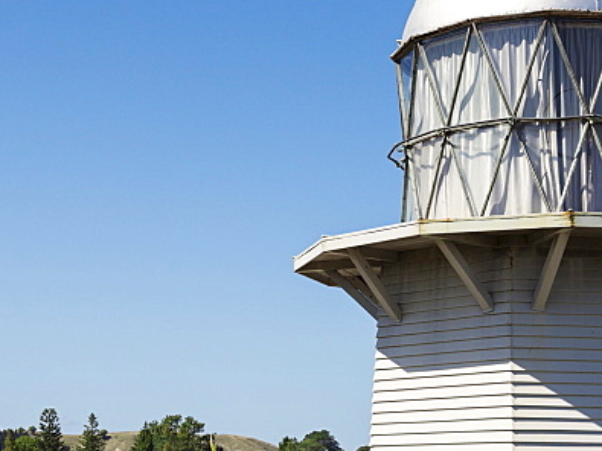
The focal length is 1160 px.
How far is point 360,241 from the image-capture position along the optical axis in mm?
12984

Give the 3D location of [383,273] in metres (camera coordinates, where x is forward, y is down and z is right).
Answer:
(14.16, 0.59, 0.98)

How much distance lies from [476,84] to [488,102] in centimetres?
27

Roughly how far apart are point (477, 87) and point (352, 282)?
2851 mm

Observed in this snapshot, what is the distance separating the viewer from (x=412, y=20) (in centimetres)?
1448

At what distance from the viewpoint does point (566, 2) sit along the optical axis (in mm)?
13505

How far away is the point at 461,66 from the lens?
1375 centimetres

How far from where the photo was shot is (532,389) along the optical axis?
1265 centimetres

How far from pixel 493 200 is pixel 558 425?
2.58 m

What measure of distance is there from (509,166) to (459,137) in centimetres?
73

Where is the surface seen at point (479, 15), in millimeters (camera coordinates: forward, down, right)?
(13679, -2401, 2025)

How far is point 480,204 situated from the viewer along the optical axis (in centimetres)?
1331

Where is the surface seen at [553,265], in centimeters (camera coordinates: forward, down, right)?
(1251, 43, 264)

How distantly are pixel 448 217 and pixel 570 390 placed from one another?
2426mm

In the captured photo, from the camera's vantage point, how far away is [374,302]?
14.3 meters

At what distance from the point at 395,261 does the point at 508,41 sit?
2834 millimetres

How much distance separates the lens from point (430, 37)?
1407 cm

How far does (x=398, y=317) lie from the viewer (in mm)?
13840
